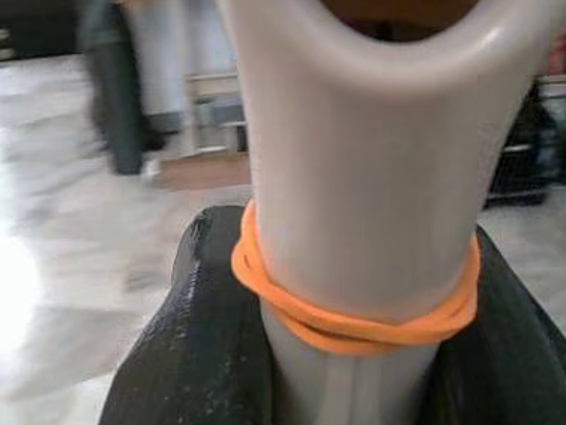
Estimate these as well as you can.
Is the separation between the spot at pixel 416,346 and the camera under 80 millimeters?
Yes.
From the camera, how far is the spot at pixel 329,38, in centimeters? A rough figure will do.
6 centimeters, roughly.
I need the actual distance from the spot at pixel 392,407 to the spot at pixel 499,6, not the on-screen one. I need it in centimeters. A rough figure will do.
It comes to 4 centimeters.
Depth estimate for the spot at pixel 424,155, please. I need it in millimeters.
About 64 millimeters from the camera.
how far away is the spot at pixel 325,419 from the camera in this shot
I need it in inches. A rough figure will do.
Depth: 3 inches.
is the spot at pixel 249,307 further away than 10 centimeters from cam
No.
